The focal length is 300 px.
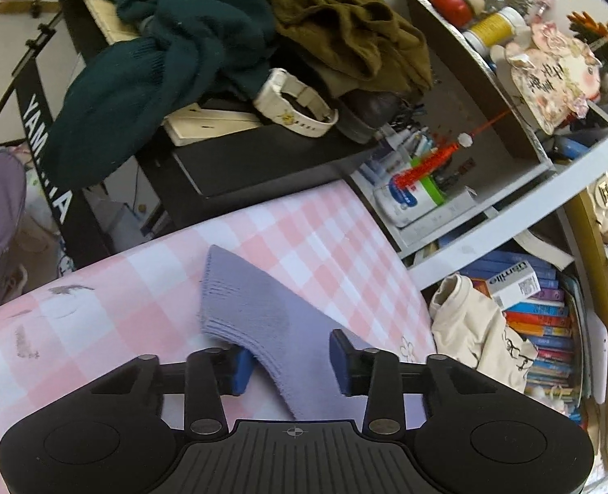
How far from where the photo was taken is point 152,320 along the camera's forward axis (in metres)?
0.126

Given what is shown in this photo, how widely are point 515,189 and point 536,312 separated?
0.802 feet

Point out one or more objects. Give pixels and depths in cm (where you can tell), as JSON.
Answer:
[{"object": "cover", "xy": [112, 309], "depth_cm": 11.3}, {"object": "white watch", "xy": [296, 105]}]

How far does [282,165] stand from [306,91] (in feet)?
0.353

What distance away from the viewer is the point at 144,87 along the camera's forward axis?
0.560 ft

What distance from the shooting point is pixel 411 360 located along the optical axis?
1.009 ft

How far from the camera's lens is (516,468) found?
0.036 meters

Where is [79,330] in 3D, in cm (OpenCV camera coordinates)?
(-9.1, 3.3, 9.6)

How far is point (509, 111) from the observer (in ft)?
1.259

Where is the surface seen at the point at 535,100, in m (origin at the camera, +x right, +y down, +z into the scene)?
(0.318, -0.206, 0.294)

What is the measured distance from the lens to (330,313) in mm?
237

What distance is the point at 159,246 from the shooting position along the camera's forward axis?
5.92 inches

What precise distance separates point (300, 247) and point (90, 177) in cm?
17.8

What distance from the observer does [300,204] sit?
290 millimetres

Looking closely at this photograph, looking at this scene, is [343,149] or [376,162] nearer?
[343,149]

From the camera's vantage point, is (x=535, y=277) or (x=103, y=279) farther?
(x=535, y=277)

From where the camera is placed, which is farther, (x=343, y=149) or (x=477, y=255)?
(x=477, y=255)

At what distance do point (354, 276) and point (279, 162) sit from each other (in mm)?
133
